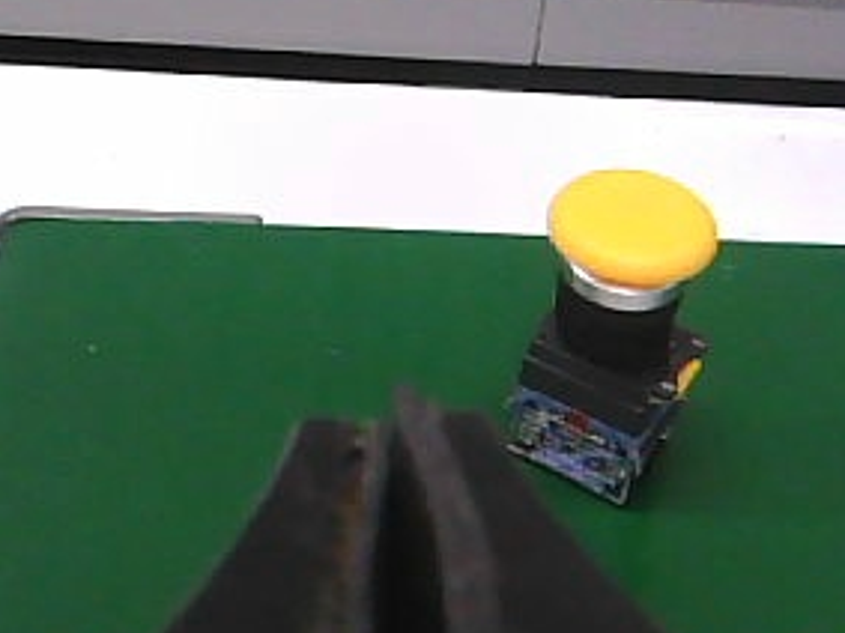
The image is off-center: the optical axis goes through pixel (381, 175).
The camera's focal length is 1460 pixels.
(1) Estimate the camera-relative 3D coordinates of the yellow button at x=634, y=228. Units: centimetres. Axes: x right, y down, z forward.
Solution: (5.6, 1.2, 32.4)
